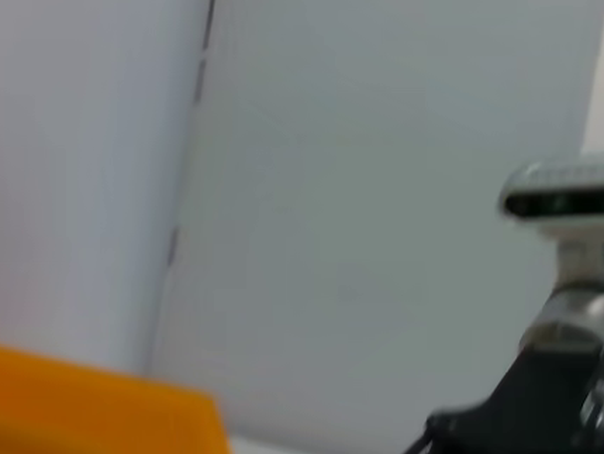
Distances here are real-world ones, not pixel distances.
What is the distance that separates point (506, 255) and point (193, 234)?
33.3cm

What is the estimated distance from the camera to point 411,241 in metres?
0.875

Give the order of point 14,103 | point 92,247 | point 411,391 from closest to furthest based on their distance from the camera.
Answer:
point 14,103
point 92,247
point 411,391

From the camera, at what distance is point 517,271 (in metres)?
0.850

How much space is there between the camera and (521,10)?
850 millimetres

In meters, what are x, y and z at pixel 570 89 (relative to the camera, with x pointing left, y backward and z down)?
(-0.265, -0.840, -0.135)

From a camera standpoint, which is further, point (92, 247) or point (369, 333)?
point (369, 333)

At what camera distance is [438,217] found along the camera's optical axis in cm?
86.9

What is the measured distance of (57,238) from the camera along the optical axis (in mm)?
719

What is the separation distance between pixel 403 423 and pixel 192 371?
234mm

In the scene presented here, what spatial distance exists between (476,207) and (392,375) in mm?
192

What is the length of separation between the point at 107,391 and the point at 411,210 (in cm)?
40.0

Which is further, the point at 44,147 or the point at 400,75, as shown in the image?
the point at 400,75

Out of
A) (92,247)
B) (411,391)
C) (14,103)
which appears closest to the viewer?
(14,103)

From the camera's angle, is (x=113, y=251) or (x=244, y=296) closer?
(x=113, y=251)

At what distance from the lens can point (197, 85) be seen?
93.4cm

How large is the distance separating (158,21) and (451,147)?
313 millimetres

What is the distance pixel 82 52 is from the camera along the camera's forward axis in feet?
2.299

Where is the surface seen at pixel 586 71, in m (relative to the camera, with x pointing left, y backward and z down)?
(-0.279, -0.839, -0.153)

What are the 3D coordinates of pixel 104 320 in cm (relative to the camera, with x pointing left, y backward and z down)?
(18.8, -83.0, 9.0)

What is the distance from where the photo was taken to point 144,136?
32.88 inches

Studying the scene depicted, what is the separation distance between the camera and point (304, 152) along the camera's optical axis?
35.61 inches

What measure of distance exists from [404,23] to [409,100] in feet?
0.262
